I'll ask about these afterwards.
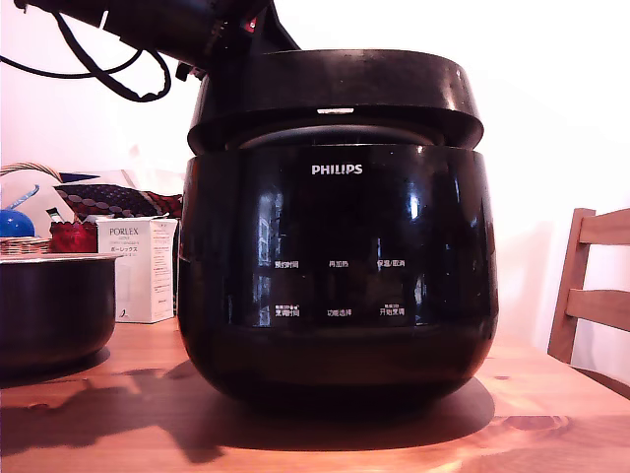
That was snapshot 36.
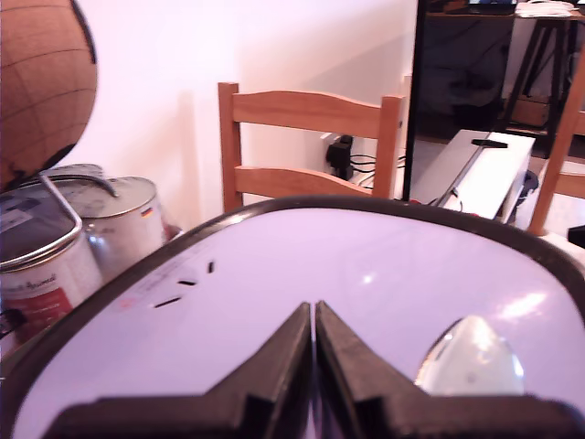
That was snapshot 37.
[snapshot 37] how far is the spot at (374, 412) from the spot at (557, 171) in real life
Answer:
A string stretched from the spot at (557, 171) to the spot at (374, 412) would measure 96.1cm.
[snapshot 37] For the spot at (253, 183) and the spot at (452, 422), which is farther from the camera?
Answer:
Depth comparison of the spot at (253, 183) and the spot at (452, 422): the farther is the spot at (253, 183).
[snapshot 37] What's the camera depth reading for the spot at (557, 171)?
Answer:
The scene depth at the spot at (557, 171) is 85.6cm.
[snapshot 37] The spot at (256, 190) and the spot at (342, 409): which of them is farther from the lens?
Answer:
Looking at the spot at (256, 190) and the spot at (342, 409), the one further back is the spot at (256, 190).
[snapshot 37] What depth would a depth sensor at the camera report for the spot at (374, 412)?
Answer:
The spot at (374, 412) has a depth from the camera of 6.0cm.
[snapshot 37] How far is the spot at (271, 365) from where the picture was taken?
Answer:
The spot at (271, 365) has a depth from the camera of 9.1cm.
